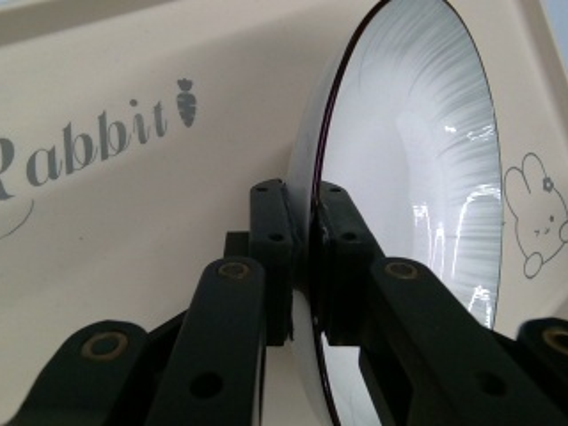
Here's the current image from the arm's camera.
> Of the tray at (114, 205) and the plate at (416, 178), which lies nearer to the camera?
The tray
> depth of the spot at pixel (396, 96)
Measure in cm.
17.9 centimeters
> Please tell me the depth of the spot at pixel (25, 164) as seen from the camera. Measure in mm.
131 millimeters
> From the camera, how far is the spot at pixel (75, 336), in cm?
6.0 centimeters
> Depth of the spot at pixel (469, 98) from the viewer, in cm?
19.1 centimeters
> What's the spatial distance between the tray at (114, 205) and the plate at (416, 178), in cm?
14.5 centimeters
